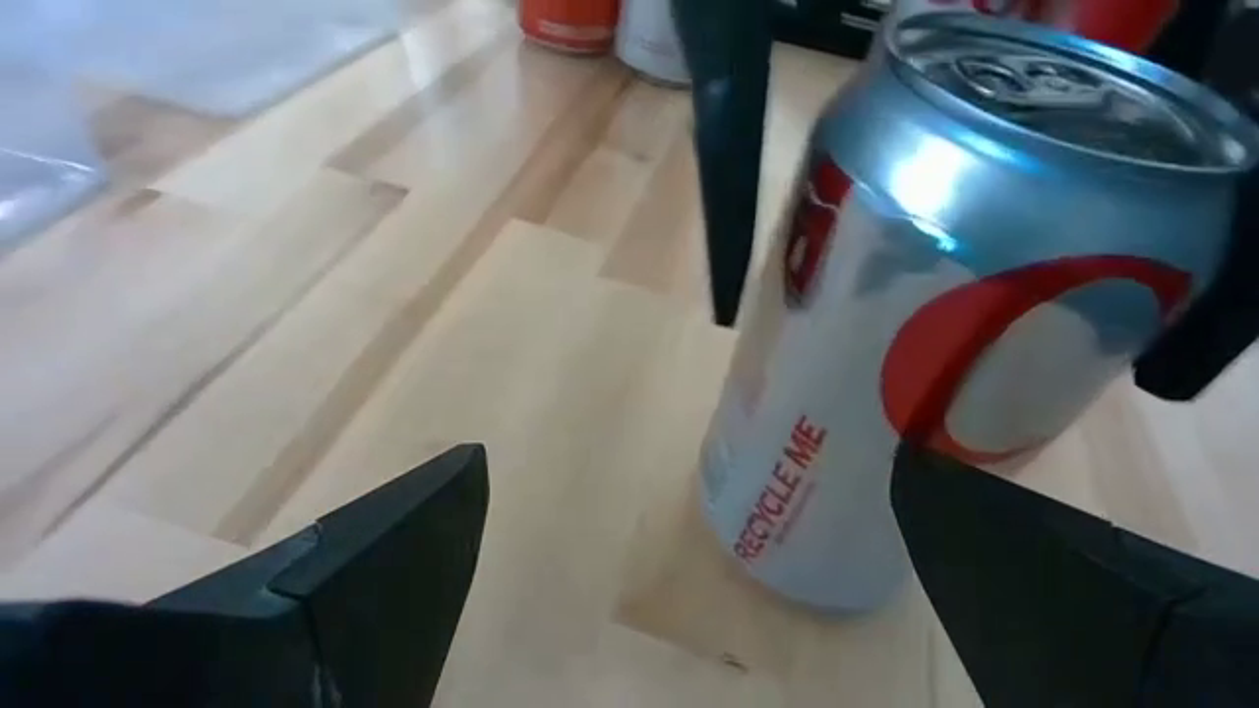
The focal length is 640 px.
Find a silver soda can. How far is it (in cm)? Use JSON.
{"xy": [1004, 236], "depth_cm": 8.5}
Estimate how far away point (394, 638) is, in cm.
7.4
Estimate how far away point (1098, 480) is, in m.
0.204
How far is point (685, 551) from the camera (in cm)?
16.8
